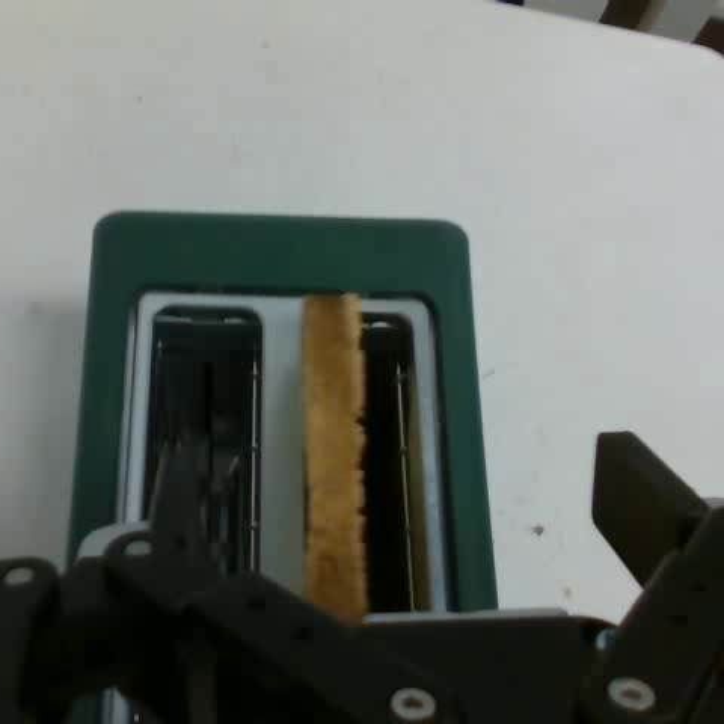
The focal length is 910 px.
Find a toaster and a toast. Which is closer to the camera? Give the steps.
Toaster: pixel (279, 249), depth ≈ 30.9 cm
Toast: pixel (332, 409), depth ≈ 24.8 cm
Depths: 24.8 < 30.9
Answer: toast
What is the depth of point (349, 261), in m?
0.308
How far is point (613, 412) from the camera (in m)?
0.468
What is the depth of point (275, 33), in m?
0.557
